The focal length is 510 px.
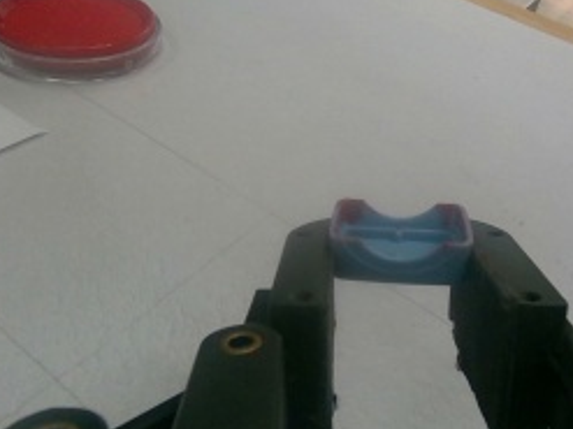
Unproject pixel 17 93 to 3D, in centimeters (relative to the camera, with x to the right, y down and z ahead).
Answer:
(-11.8, -5.3, 24.2)

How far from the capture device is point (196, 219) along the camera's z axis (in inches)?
7.70

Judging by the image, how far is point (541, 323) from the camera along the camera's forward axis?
0.066 m

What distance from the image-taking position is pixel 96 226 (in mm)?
189

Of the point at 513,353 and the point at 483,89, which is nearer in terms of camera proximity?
the point at 513,353

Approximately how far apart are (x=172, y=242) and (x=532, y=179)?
0.168 metres

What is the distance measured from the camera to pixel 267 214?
0.656 ft

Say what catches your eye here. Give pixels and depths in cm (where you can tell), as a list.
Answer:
- small blue cap (397, 240)
- red dish (70, 19): 27.2 cm

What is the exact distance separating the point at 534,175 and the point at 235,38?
0.605 feet

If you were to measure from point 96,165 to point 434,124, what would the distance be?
0.531 ft

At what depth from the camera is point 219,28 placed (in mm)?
310

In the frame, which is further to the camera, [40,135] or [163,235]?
[40,135]

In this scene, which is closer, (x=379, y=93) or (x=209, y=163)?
(x=209, y=163)

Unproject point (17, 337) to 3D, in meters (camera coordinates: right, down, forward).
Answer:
(-0.077, 0.036, 0.155)

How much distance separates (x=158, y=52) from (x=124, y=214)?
12.4 centimetres

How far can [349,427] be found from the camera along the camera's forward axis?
0.140 meters

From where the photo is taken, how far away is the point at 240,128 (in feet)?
0.786

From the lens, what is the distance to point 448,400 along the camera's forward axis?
14.8cm
